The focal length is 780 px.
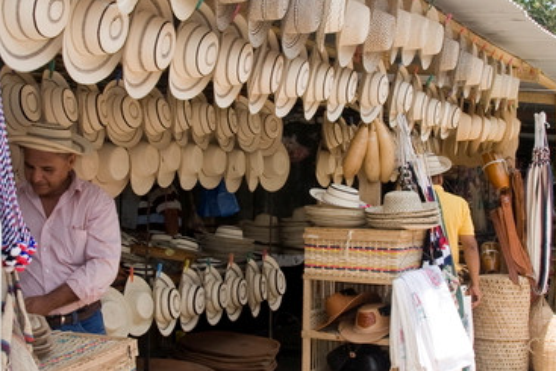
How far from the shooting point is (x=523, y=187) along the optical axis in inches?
272

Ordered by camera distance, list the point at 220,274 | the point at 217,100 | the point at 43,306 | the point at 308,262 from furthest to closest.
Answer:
the point at 220,274 → the point at 308,262 → the point at 217,100 → the point at 43,306

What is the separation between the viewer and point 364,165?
15.2 ft

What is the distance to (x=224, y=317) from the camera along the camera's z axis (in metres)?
5.99

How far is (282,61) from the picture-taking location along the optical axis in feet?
11.8

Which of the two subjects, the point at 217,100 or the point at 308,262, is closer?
the point at 217,100

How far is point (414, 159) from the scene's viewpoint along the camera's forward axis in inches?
177

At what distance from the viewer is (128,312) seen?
12.8 feet

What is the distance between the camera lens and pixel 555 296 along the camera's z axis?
828cm

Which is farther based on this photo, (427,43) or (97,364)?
(427,43)

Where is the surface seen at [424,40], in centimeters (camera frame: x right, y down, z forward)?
(80, -79, 427)

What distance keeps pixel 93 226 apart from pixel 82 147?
31 cm

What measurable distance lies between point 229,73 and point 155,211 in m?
2.22

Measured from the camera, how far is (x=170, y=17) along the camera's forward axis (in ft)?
9.49

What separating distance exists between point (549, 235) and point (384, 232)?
142 inches

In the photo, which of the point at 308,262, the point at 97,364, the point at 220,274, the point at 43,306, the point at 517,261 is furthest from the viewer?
the point at 517,261

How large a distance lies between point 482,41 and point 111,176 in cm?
301

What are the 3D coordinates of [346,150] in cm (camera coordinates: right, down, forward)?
(43, -22, 491)

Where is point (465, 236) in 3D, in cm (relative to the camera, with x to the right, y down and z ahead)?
(110, 30, 465)

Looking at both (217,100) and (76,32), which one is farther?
(217,100)

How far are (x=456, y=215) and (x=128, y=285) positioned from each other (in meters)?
1.95

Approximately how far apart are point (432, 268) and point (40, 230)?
6.38 ft

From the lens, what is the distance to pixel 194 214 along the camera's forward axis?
5.37m
